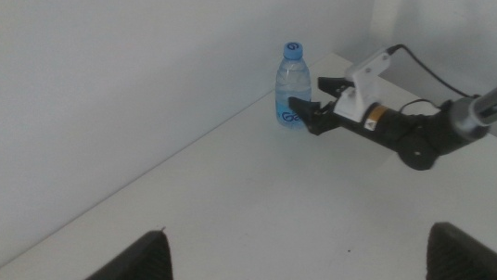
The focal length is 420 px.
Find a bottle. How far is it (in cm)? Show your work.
Position in the image: (294, 81)
Edge pixels: (275, 85), (310, 85)
Size in pixels = 310 − 275 = 35 px
Physical size ≈ 6.0 cm
Depth = focal length × physical size ÷ size in pixels = 420 × 6.0 ÷ 35 = 72.0 cm
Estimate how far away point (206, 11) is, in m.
0.639
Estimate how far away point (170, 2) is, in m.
0.584
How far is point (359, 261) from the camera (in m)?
0.609
